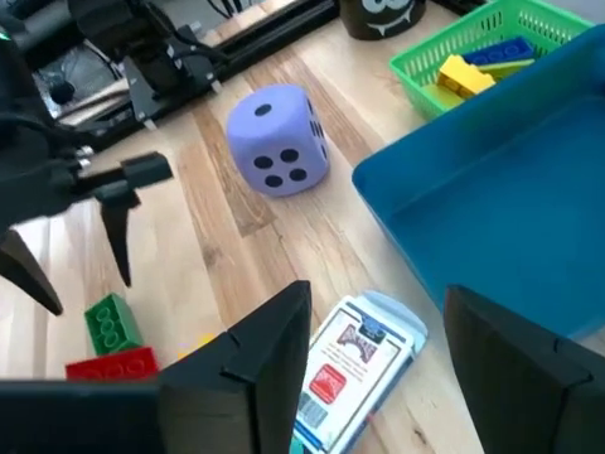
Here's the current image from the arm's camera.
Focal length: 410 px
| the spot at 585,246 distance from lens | 281 millimetres |
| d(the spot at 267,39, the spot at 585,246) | 496 millimetres |
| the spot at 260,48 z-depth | 593 millimetres |
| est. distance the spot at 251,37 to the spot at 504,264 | 502 millimetres |
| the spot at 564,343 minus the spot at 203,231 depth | -372 millimetres |
